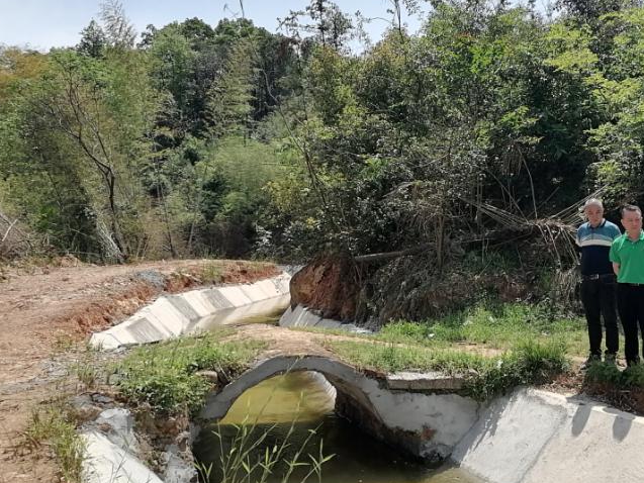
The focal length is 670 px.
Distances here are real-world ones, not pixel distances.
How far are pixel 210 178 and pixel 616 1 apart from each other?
16.9 metres

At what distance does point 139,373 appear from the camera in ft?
23.4

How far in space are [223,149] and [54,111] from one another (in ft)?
29.2

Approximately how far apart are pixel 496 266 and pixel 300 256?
17.8 ft

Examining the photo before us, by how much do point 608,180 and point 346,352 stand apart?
18.8 ft

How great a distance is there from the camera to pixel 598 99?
12.0 meters

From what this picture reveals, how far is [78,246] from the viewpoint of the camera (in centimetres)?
2231

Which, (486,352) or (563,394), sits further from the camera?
(486,352)

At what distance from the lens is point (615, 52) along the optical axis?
12985mm

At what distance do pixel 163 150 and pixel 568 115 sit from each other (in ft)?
59.5

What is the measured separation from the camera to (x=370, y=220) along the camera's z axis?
13721 mm

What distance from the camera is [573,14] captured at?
63.4ft

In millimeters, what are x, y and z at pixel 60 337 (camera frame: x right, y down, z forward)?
(-3747, 1390, 10205)

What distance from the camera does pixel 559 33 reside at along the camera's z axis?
13024 millimetres

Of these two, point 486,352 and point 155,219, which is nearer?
point 486,352

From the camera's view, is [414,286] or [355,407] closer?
[355,407]

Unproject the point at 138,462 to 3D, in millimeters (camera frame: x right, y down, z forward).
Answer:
(-1559, 1896, 5996)

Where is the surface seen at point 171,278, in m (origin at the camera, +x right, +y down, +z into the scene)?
(-3.94, 0.97, 18.35)

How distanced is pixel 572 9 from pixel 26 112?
16.7 meters

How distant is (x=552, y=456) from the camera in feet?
20.7

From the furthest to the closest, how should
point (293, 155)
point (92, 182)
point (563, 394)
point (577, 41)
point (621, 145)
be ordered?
point (92, 182) > point (293, 155) > point (577, 41) > point (621, 145) > point (563, 394)

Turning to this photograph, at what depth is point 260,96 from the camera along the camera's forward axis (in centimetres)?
3751

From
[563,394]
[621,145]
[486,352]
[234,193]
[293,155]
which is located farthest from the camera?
[234,193]
